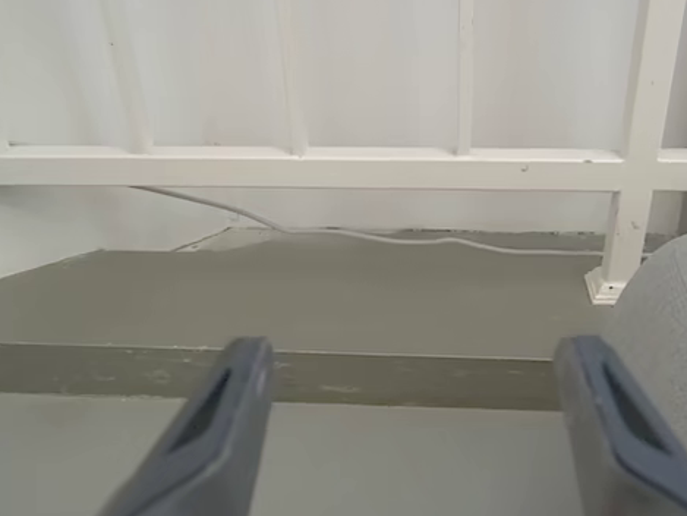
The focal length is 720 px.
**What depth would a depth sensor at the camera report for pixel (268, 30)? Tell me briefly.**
Estimated at 40.8 inches.

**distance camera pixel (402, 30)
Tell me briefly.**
About 39.7 inches.

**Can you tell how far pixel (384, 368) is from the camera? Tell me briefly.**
Somewhere near 32.4 inches.

